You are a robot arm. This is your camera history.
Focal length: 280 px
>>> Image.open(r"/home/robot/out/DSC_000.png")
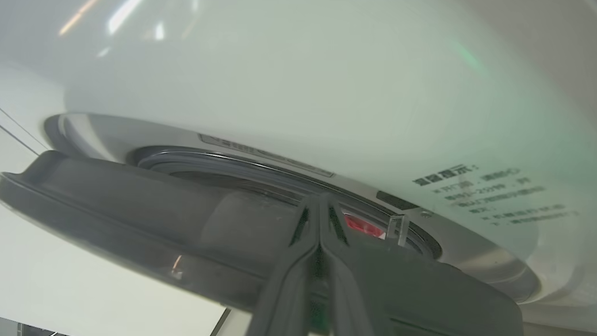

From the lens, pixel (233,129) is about 103 millimeters away.
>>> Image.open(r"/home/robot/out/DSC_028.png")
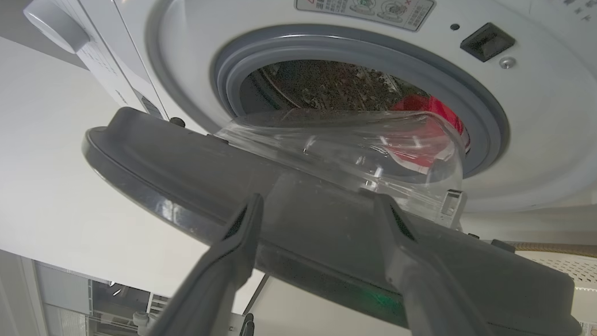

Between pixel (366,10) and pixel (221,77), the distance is 178 millimeters.
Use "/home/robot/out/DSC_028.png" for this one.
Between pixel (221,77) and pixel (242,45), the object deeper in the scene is pixel (221,77).
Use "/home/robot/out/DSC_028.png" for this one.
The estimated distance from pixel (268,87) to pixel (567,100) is 322 millimeters.
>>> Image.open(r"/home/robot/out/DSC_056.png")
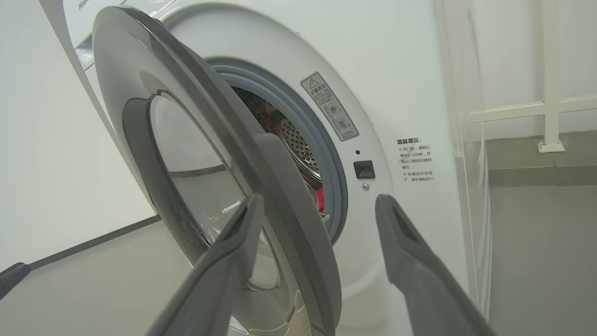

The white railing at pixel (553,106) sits 735 millimeters from the camera.
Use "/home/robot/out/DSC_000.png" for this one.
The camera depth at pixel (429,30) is 49 millimeters.
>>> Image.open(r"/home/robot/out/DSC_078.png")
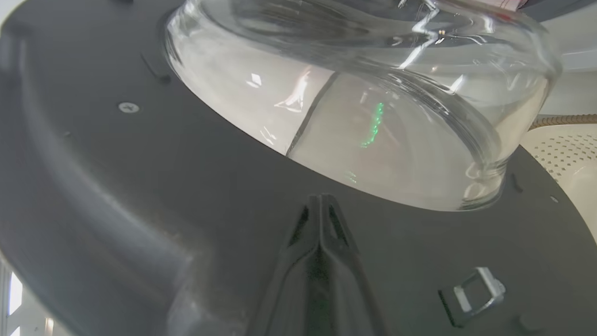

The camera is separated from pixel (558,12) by 213 millimeters.
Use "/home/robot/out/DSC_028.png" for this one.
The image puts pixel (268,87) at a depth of 393 millimeters.
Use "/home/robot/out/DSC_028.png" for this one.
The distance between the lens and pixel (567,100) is 168 millimeters.
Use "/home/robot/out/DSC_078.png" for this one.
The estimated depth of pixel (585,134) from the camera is 332 millimeters.
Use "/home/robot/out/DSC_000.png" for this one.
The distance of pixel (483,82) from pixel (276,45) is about 46 millimeters.
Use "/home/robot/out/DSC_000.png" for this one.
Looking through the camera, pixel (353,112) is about 74 millimeters away.
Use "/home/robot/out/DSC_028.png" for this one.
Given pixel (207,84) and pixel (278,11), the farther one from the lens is pixel (207,84).
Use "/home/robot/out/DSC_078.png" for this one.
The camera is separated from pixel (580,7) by 201 millimeters.
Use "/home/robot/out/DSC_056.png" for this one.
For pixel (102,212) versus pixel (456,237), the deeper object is pixel (102,212).
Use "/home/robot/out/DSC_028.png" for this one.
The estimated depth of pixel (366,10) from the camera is 162 millimeters.
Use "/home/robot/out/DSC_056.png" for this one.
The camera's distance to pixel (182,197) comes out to 496 millimeters.
